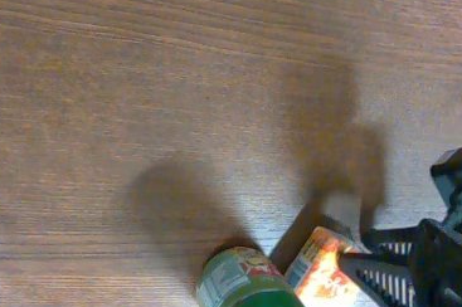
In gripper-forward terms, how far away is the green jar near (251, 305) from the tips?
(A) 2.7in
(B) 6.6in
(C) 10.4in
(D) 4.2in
D
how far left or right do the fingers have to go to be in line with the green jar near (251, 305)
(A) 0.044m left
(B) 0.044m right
B
